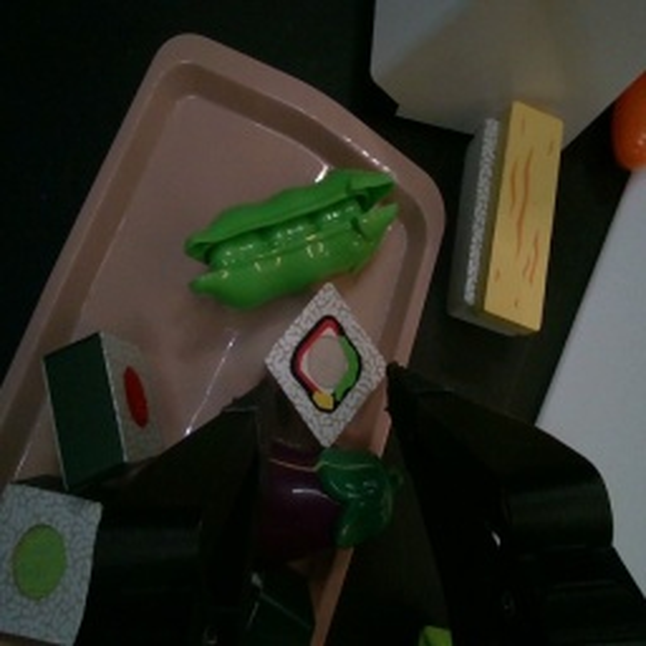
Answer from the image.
How far does the camera sit from the spot at pixel (599, 331)? Answer in mm. Return JSON.
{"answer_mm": 189}

Is the camera more than 81 mm away from the spot at pixel (190, 417)? Return JSON.
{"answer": true}

Can you tell how far the spot at pixel (185, 97) is from the camera? Answer in mm. Return JSON.
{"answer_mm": 183}

I'm wondering how far the spot at pixel (190, 417) is from the spot at pixel (210, 369). Answer in mm. Return JSON.
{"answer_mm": 17}

